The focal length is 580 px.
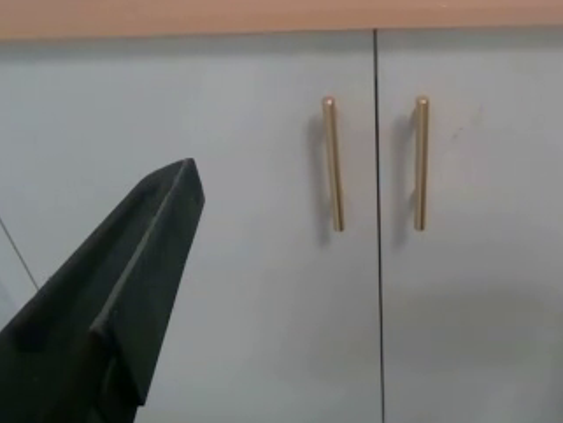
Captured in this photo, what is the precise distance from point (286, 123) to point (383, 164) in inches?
3.51

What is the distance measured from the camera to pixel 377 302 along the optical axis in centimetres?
60.4

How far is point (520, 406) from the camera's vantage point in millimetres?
709

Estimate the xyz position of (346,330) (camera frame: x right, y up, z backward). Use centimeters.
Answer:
(7.4, -13.2, -63.8)

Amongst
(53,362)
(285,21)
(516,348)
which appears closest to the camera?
(53,362)

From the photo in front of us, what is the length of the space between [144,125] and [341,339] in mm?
318

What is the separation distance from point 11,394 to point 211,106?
409 millimetres

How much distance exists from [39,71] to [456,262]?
0.40 metres

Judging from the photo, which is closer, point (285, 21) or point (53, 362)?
point (53, 362)

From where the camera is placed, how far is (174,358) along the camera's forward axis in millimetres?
698

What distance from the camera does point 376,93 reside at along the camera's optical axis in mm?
449

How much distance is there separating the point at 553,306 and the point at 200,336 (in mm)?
388

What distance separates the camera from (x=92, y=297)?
9.6 centimetres

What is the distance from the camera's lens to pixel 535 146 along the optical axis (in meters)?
0.46

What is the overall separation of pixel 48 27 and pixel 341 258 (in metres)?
0.31

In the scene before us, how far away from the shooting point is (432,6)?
392mm

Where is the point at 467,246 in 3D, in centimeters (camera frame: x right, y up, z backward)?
(18.1, -3.4, -54.0)

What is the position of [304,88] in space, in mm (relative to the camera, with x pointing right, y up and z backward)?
(19, 96, -452)

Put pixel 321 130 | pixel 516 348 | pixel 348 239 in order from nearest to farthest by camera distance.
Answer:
pixel 321 130
pixel 348 239
pixel 516 348

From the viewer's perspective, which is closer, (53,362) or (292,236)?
(53,362)

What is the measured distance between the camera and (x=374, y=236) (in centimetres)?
54.3

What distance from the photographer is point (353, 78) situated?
0.44m
